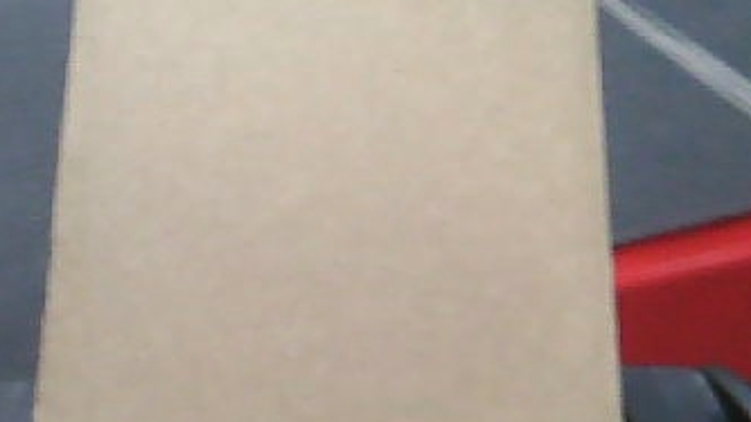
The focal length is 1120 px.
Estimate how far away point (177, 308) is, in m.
0.086
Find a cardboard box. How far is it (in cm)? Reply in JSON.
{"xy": [328, 204], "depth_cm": 8.7}
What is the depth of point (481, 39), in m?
0.089
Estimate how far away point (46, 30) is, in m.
1.140
